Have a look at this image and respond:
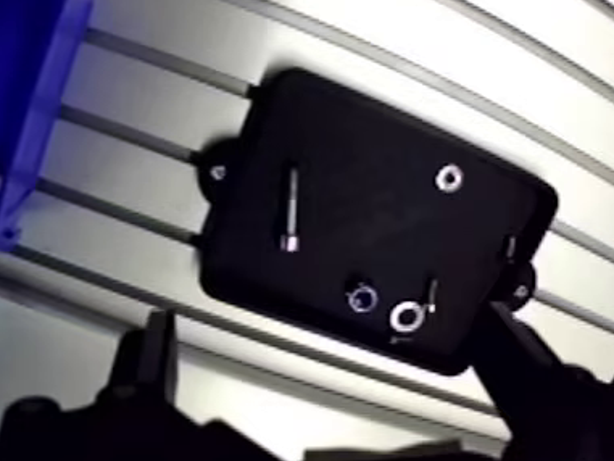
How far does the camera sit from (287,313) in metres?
0.398

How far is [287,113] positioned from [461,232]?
13.8 cm

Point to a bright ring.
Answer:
(408, 319)

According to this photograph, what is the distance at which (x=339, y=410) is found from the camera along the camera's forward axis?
43.3 centimetres

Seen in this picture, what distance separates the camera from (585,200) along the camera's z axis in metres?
0.405

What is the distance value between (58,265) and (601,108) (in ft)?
1.253

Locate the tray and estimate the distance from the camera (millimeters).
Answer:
(394,224), 392 millimeters

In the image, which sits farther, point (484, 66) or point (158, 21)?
point (484, 66)

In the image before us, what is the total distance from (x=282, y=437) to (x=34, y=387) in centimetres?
18.5

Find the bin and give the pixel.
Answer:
(47, 110)

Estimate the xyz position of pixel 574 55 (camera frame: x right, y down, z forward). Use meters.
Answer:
(0.178, -0.114, 0.368)

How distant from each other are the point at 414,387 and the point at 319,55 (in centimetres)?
24.9

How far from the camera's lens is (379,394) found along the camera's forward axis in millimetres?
444

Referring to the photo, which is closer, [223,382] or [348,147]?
[348,147]

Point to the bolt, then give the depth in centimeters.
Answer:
(292, 211), 37.1 centimeters

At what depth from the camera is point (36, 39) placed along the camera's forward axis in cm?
32.7

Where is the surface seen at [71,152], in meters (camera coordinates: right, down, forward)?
(-0.143, -0.049, 0.359)

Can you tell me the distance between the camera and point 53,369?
0.396 m

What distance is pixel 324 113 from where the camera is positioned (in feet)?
1.190

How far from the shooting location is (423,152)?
1.238 feet

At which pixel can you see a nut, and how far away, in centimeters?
(361,297), 40.5 centimeters

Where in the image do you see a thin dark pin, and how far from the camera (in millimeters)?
[432,297], 408 millimeters

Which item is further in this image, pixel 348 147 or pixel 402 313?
pixel 402 313
